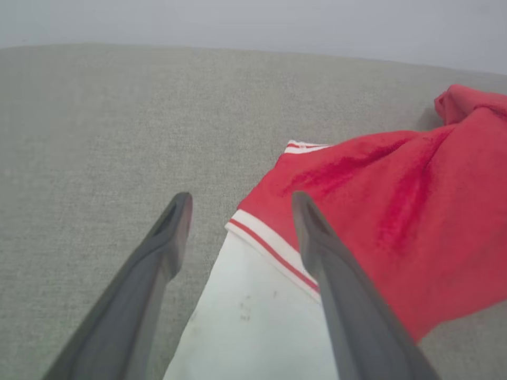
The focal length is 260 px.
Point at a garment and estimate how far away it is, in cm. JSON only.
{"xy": [453, 203], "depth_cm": 16.6}
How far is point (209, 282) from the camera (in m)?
0.170
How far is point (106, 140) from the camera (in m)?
0.234
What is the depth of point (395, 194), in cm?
17.9
